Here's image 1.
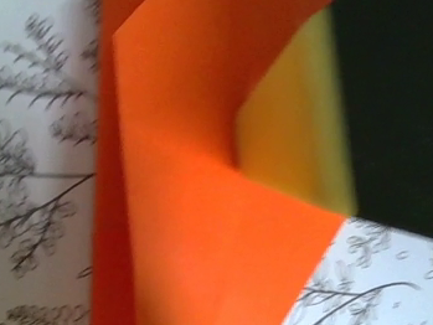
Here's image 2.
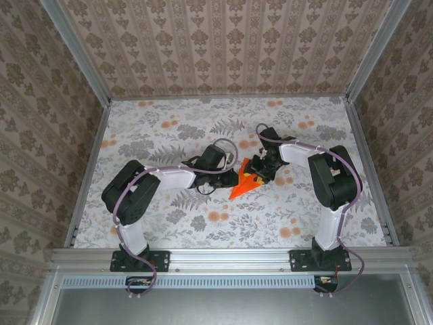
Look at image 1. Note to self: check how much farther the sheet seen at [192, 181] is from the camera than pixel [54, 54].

0.8 in

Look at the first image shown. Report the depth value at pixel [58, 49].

3.9 in

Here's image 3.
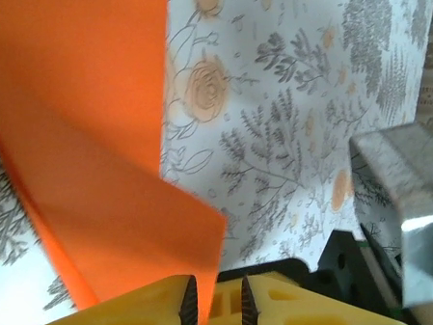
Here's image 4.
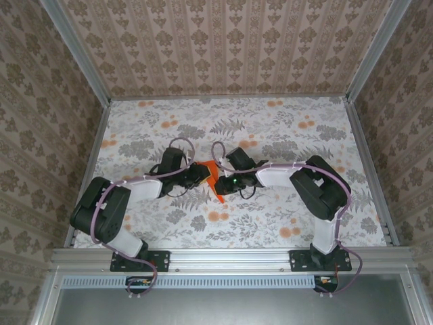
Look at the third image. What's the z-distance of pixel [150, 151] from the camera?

5.4 in

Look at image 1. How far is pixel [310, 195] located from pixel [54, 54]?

2.3 in

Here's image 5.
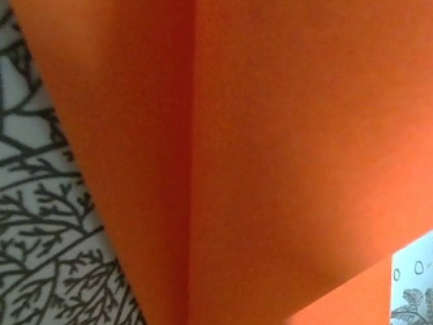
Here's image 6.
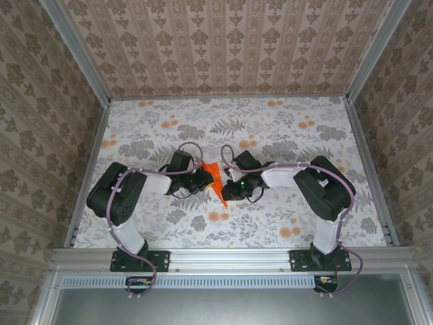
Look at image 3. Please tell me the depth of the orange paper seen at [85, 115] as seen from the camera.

4.5 in

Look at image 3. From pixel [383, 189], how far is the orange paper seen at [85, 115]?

3.5 in

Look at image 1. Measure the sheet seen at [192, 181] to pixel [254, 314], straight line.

1.8 in

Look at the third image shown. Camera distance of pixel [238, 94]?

7.3 in

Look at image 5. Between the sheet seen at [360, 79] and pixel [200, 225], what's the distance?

1.1 in

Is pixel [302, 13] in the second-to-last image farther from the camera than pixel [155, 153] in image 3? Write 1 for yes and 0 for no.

0

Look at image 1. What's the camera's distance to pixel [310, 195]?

3.4 in

